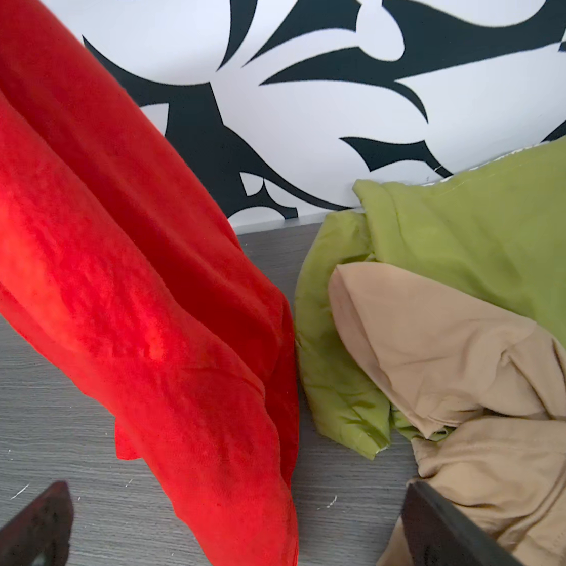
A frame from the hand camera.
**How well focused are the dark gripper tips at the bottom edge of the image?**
The dark gripper tips appear blurred and out of focus.

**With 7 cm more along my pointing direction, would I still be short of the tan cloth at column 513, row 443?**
yes

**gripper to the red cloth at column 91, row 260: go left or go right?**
left

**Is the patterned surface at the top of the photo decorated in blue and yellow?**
No, its pattern is black and white.

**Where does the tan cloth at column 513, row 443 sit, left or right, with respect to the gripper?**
right

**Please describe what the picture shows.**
The picture shows red, olive-green and tan cloths on a grey wood-grain surface, with a black-and-white patterned backdrop behind them and dark gripper tips at the bottom edge.

